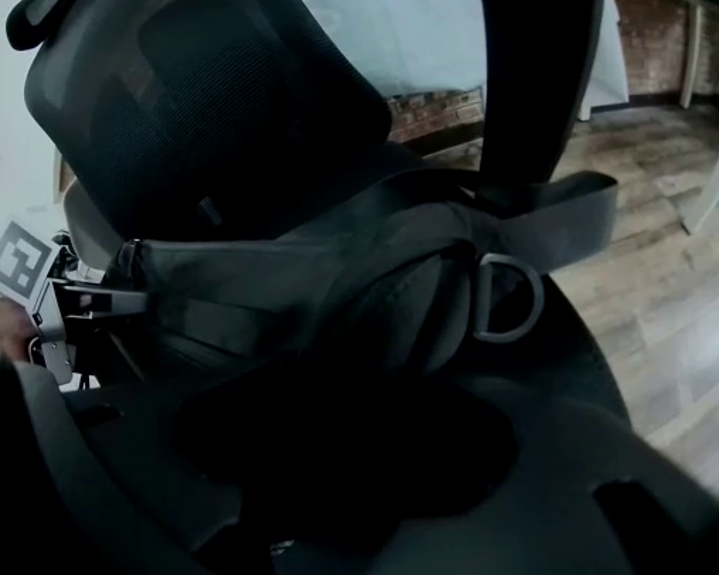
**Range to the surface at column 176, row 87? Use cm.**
The depth is 12.8cm.

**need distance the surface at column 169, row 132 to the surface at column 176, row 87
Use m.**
Roughly 0.060m.

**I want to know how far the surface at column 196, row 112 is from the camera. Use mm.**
About 159mm from the camera.

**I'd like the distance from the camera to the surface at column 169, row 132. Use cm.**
16.5cm from the camera.

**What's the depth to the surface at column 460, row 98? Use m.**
Looks like 0.688m.

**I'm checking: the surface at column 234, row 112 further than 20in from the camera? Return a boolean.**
False

